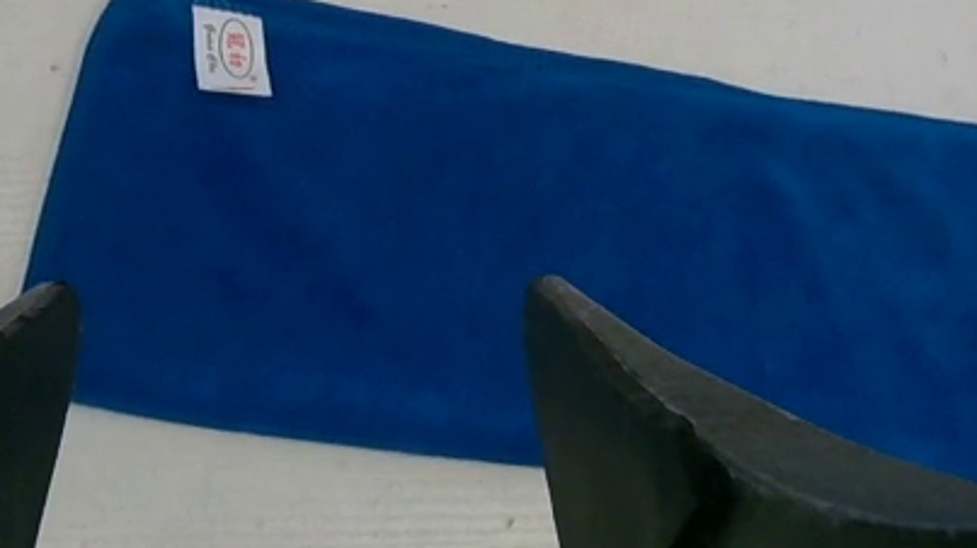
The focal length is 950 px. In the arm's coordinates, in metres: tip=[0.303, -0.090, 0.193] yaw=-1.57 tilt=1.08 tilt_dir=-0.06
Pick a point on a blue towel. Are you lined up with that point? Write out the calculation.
Blue towel: pixel (304, 260)
Where the gripper would land if it went straight down: (253, 331)
Offset right in the picture ≈ 0.016 m
Offset up in the picture ≈ 0.024 m
Picture right, in the arm's axes = (cos(yaw), sin(yaw)) = (cos(-1.57), sin(-1.57)) = (0.001, -1.000)
Picture up, in the arm's axes = (-sin(yaw), cos(yaw)) = (1.000, 0.001)
Move = offset right · picture right + offset up · picture up = 0.016 · (0.001, -1.000) + 0.024 · (1.000, 0.001) = (0.024, -0.016) m
Target = tip + move = (0.303, -0.090) + (0.024, -0.016) = (0.327, -0.106) m
Length of the move = √(0.024² + (-0.016)²) = 0.029 m
Lined up (within 0.02 m)? 0.029 ≥ 0.02, so no
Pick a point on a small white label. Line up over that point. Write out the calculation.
Small white label: pixel (229, 37)
Where the gripper would land if it went straight down: (253, 331)
Offset right in the picture ≈ -0.012 m
Offset up in the picture ≈ 0.103 m
Picture right, in the arm's axes = (cos(yaw), sin(yaw)) = (cos(-1.57), sin(-1.57)) = (0.001, -1.000)
Picture up, in the arm's axes = (-sin(yaw), cos(yaw)) = (1.000, 0.001)
Move = offset right · picture right + offset up · picture up = -0.012 · (0.001, -1.000) + 0.103 · (1.000, 0.001) = (0.103, 0.012) m
Target = tip + move = (0.303, -0.090) + (0.103, 0.012) = (0.406, -0.078) m
Length of the move = √(0.103² + 0.012²) = 0.104 m
Lined up already (within 0.02 m)? 0.104 ≥ 0.02, so no
